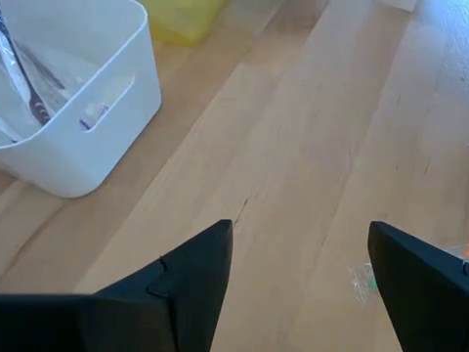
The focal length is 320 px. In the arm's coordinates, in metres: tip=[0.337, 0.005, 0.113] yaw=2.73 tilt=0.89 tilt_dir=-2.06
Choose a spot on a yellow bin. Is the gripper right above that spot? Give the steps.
Yellow bin: pixel (182, 19)
Going straight down, the gripper lands at: (269, 299)
Error right in the picture ~ -0.088 m
Error up in the picture ~ 0.250 m
Picture right, in the arm's axes = (cos(yaw), sin(yaw)) = (cos(2.73), sin(2.73)) = (-0.916, 0.400)
Picture up, in the arm's axes = (-sin(yaw), cos(yaw)) = (-0.400, -0.916)
Move = error right * picture right + error up * picture up = -0.088 * (-0.916, 0.400) + 0.250 * (-0.400, -0.916) = (-0.019, -0.264) m
New position = tip + move = (0.337, 0.005) + (-0.019, -0.264) = (0.318, -0.259) m
Distance to move = sqrt((-0.019)**2 + (-0.264)**2) = 0.265 m
Lined up (within 0.02 m)? 0.265 >= 0.02, so no
